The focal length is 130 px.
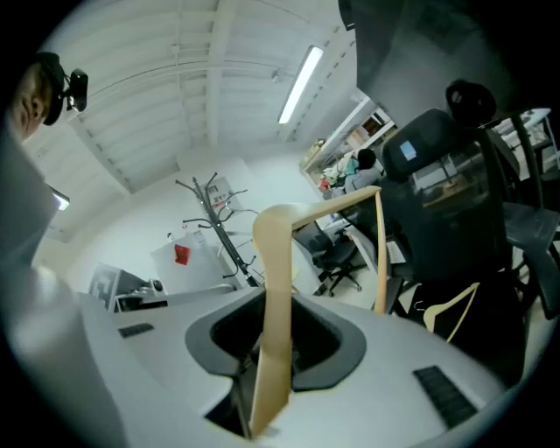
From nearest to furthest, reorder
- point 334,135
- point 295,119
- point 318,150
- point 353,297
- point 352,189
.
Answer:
point 352,189
point 353,297
point 334,135
point 318,150
point 295,119

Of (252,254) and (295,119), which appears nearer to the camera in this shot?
(252,254)

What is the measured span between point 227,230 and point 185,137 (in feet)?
4.97

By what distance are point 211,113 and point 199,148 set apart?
0.68m

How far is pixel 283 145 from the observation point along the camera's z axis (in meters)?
2.67

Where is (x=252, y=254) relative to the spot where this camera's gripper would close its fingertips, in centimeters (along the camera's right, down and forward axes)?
(-32.6, 36.0, 145.1)

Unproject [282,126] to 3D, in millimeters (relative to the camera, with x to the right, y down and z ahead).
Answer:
(51, -1997, 2465)

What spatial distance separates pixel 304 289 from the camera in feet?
5.42

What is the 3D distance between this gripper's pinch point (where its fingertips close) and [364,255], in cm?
131.7

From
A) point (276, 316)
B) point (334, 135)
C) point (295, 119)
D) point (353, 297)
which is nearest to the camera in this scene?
point (276, 316)

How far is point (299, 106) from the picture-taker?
83.10 inches

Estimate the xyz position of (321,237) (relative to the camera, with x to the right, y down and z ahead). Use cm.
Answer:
(62.0, 25.8, 190.1)

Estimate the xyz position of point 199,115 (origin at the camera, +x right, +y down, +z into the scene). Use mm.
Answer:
(-1082, -1415, 1347)

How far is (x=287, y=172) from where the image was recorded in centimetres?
240.5

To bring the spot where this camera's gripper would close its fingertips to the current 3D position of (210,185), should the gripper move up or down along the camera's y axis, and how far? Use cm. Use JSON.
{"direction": "up", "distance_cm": 51.0}

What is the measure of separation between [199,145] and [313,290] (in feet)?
9.13

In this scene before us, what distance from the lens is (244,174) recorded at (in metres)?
1.86

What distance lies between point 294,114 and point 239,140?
125.2 cm

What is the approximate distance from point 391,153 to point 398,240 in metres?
0.53

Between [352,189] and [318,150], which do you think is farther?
[318,150]

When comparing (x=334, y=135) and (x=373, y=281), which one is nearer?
(x=373, y=281)

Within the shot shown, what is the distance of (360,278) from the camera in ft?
4.83

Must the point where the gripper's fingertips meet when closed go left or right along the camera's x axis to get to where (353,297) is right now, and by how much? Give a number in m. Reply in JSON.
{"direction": "right", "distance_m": 0.841}

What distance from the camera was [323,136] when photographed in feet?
9.04

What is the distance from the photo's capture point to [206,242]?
3.709 ft

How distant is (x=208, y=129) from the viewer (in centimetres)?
152.5

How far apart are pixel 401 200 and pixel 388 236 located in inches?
12.76
